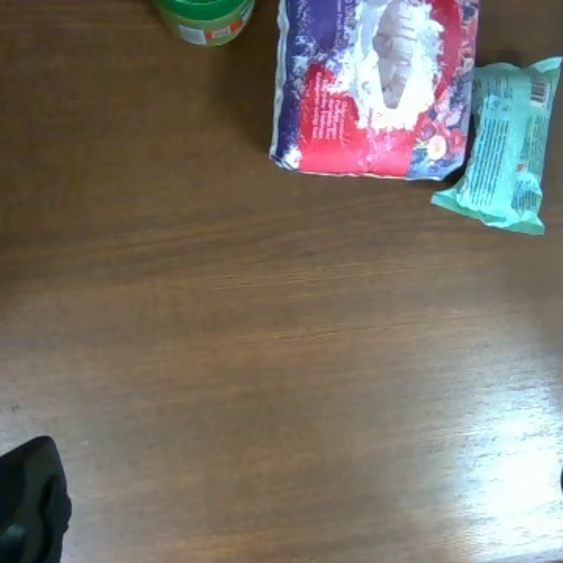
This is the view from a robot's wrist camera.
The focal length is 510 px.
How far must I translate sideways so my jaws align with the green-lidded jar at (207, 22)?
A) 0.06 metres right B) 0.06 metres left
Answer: B
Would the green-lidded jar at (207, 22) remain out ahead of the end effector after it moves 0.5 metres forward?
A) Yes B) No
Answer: B
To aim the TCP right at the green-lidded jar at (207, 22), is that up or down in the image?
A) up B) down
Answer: A
